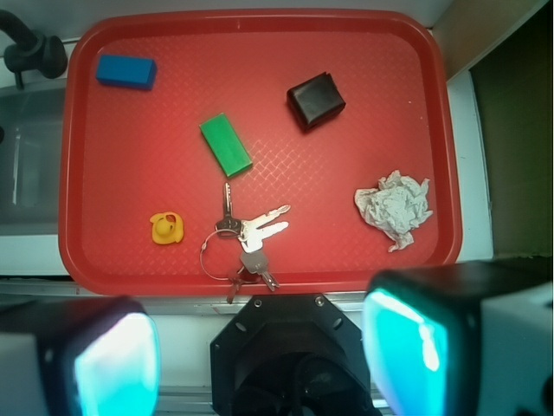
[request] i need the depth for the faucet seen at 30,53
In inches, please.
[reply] Roughly 10.9 in.
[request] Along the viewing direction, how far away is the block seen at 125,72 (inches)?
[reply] Roughly 11.8 in.
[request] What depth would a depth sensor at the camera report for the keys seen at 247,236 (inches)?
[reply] Roughly 11.4 in.
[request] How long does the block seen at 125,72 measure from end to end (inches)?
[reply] Roughly 2.6 in.
